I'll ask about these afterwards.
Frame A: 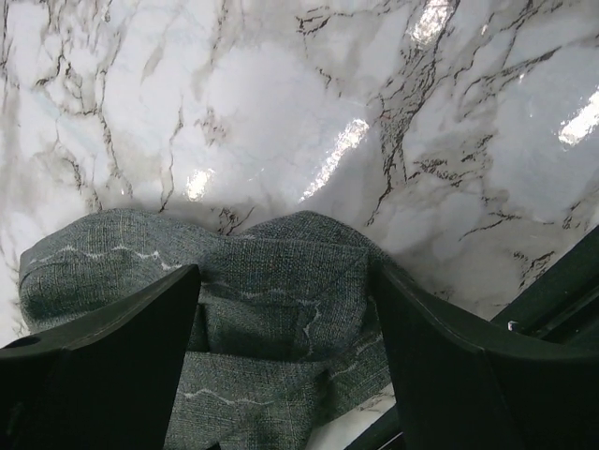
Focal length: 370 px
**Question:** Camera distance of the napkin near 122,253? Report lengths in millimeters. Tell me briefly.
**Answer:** Close to 172 millimetres.

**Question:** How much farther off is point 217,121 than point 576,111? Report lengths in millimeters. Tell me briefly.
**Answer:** 47 millimetres more distance.

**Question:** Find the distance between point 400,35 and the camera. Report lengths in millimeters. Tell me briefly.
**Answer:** 128 millimetres from the camera.

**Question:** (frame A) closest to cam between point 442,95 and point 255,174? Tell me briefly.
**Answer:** point 442,95

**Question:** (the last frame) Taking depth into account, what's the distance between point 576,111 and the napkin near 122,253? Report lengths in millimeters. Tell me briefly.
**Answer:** About 188 millimetres apart.

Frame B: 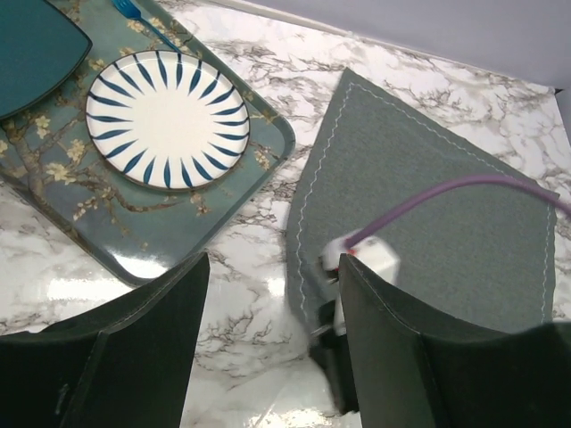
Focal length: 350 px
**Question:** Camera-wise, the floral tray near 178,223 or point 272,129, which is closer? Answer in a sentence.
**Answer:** That's the floral tray near 178,223.

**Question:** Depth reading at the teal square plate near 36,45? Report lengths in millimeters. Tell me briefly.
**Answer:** Looks like 417 millimetres.

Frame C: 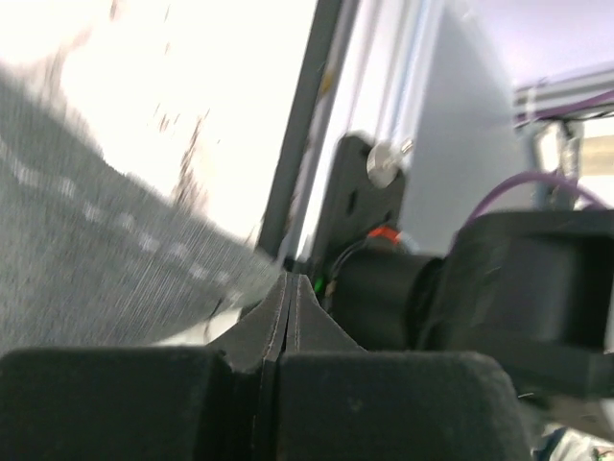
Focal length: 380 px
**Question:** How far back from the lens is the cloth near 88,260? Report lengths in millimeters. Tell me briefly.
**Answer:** Somewhere near 140 millimetres.

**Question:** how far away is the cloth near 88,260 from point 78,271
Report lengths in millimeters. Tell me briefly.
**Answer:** Around 5 millimetres.

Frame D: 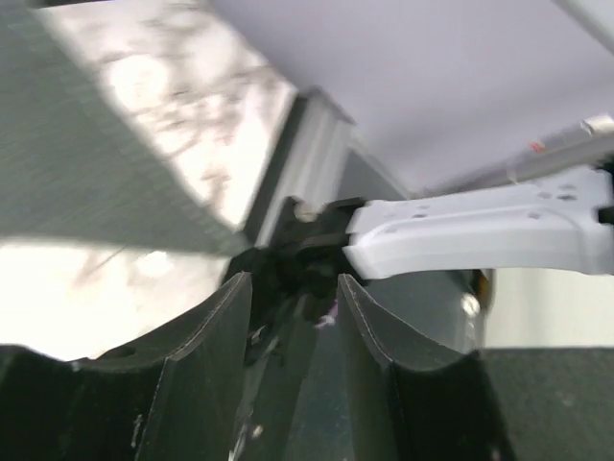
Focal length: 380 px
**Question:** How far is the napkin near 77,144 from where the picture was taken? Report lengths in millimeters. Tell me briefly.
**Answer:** Around 344 millimetres.

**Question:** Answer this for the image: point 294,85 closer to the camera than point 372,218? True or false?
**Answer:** false

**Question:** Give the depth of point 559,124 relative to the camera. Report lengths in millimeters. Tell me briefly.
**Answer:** Depth: 540 millimetres.

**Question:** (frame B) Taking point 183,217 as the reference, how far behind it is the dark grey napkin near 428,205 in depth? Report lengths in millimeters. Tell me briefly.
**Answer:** Approximately 139 millimetres.

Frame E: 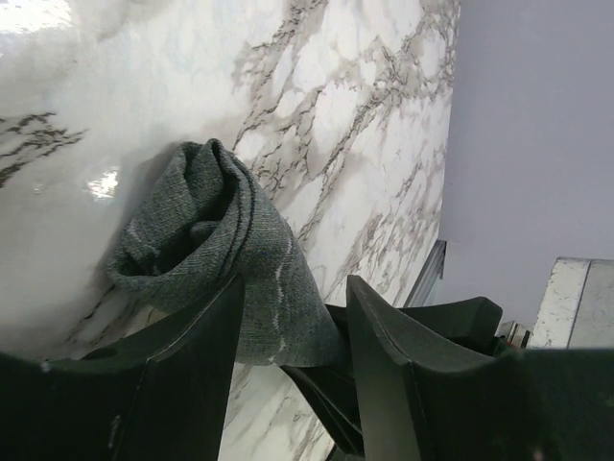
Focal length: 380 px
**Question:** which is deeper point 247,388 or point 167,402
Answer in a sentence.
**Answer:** Point 247,388 is further.

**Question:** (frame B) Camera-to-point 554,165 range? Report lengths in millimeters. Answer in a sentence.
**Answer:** The camera is 714 millimetres from point 554,165.

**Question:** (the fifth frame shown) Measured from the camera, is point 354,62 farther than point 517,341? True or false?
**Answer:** true

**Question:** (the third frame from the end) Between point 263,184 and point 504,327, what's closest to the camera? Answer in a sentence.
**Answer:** Point 504,327 is nearer the lens.

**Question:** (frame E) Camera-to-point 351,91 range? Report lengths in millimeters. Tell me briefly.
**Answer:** Depth: 266 millimetres.

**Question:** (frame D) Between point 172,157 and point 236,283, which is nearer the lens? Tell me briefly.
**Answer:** Point 236,283, by the look of it.

